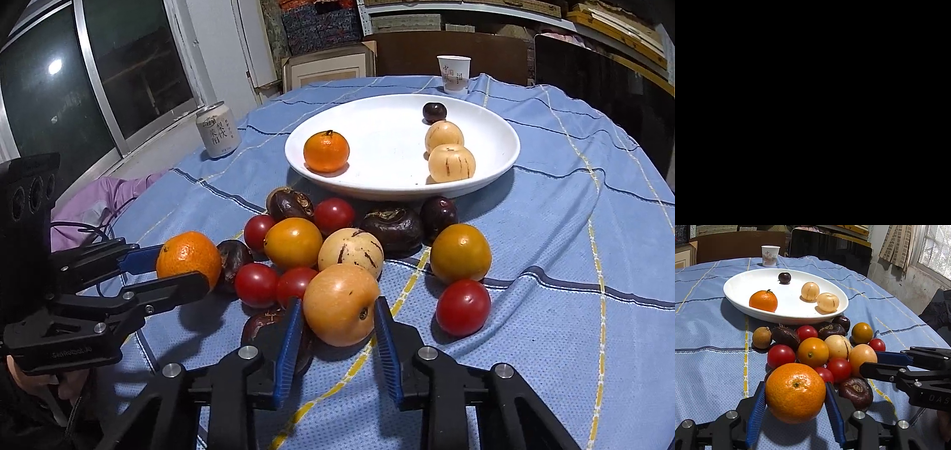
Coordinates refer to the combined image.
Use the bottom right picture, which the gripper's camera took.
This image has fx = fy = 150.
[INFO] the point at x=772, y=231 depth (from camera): 47.0 inches.
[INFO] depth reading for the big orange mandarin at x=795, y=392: 3.7 inches.
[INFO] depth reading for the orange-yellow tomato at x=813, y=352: 6.5 inches.
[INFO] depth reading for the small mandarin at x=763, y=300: 8.7 inches.
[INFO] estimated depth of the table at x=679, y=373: 5.0 inches.
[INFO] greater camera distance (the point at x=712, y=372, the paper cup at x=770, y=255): The paper cup at x=770, y=255.
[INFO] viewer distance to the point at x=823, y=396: 4.1 inches.
